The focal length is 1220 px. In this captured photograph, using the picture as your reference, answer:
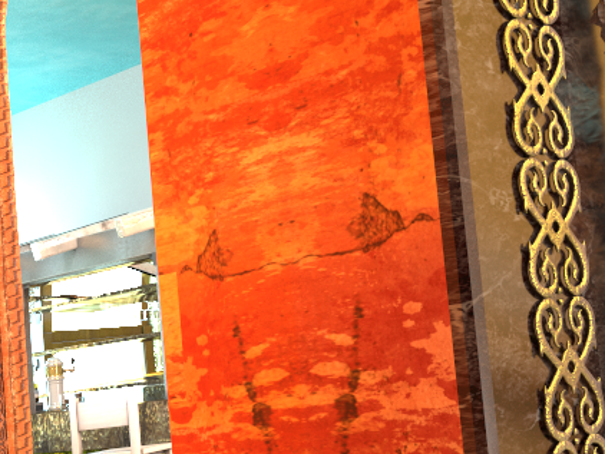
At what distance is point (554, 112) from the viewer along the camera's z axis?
2992 mm

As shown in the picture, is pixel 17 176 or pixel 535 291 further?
pixel 17 176

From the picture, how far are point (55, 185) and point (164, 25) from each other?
991cm

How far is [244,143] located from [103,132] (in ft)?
31.2

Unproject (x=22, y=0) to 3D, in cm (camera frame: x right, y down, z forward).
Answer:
(-217, -176, 990)

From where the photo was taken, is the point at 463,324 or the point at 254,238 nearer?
the point at 463,324

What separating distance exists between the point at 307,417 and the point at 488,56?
3.24 feet

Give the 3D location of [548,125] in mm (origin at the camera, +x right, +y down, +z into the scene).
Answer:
(610, -254, 2990)

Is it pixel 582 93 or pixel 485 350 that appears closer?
pixel 485 350

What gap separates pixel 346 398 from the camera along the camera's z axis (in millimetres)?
2961

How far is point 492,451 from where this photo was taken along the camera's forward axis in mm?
2672

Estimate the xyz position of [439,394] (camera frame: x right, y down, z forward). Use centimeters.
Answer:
(32, 38, 274)

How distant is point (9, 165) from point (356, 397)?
9.97 ft

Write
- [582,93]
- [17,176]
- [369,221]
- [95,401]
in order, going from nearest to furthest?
[369,221], [582,93], [95,401], [17,176]

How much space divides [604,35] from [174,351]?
144 cm

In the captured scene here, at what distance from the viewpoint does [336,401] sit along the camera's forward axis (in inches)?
118

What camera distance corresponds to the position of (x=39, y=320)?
12643mm

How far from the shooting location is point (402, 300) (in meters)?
2.83

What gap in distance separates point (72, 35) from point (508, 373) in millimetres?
8793

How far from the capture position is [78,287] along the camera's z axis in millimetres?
12742

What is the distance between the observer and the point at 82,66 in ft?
39.5

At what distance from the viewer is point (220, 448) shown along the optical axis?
331 cm

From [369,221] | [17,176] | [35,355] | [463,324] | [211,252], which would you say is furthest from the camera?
[17,176]
